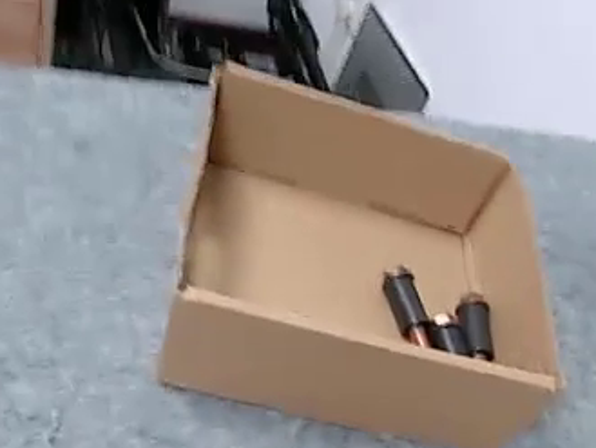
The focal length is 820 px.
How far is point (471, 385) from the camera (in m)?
0.384
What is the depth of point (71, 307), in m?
0.417
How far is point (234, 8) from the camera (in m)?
1.501
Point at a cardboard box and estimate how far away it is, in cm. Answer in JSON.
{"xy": [325, 191], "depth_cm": 52.5}
